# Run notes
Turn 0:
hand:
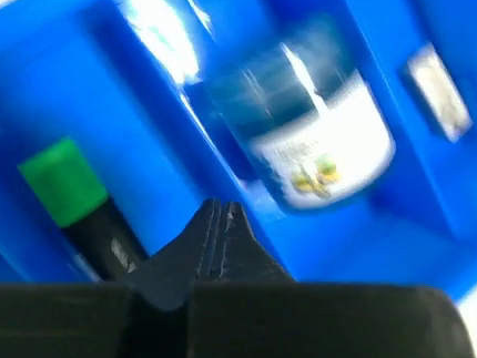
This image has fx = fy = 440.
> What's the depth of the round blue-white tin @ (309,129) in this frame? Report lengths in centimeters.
17.4
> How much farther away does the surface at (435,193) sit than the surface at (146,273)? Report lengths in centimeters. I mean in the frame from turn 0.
12.8
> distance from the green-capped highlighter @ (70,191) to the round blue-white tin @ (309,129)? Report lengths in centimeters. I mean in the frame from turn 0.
10.7
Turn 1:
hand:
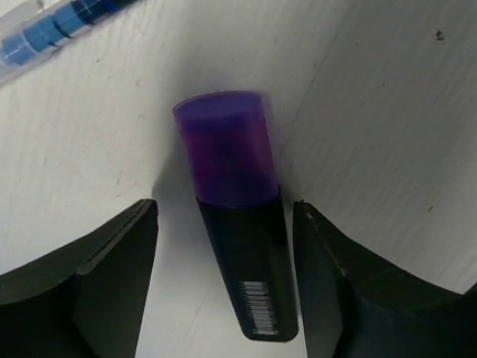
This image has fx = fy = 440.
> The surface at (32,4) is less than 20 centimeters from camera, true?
Yes
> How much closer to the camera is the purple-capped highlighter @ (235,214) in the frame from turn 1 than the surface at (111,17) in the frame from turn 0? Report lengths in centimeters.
3.2
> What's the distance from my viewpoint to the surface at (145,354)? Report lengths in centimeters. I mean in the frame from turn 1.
20.8
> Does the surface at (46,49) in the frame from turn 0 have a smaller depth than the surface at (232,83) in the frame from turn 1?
No
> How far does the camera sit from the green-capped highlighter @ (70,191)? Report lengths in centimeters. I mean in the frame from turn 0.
19.3
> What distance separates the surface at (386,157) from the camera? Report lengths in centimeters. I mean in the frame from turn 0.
19.0
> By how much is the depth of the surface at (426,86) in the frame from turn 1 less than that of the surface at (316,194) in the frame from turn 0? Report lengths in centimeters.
6.3
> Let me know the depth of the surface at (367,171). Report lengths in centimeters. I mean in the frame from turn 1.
14.2
